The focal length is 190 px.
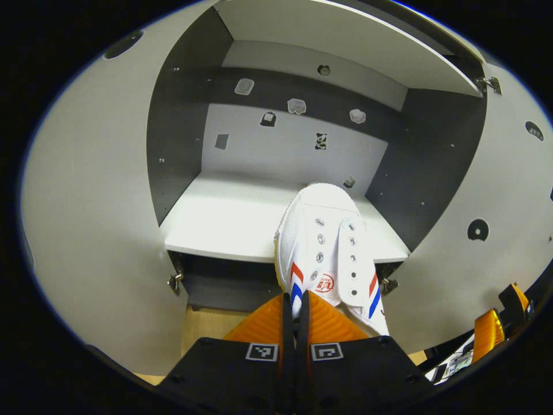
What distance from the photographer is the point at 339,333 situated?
7.0 cm

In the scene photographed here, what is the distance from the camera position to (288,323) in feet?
0.265

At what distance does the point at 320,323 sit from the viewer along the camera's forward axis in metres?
0.080

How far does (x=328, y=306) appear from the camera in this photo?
9.5 centimetres

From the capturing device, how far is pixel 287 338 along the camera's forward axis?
0.068m

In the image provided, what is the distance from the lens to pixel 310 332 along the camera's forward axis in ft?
0.242
